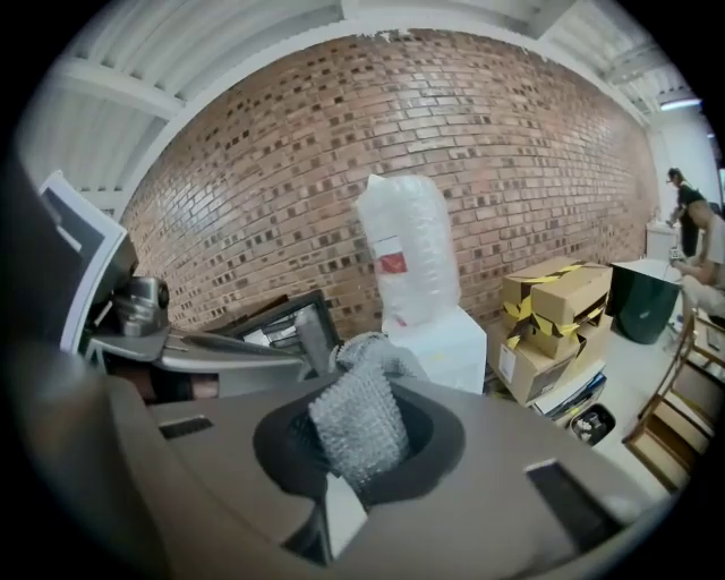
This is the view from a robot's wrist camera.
- Can you tell how far the surface at (257, 338) is from the camera (cm)?
- 50.4 centimetres, roughly.
- How far would I have to move to get from the surface at (463, 348) to the grey knitted cloth at (368, 380) in a straight line (cm)?
- Best guess: 45.8 centimetres.
- Using depth, how far is the surface at (257, 338) from the surface at (314, 138) (cm)?
- ~81.8 centimetres
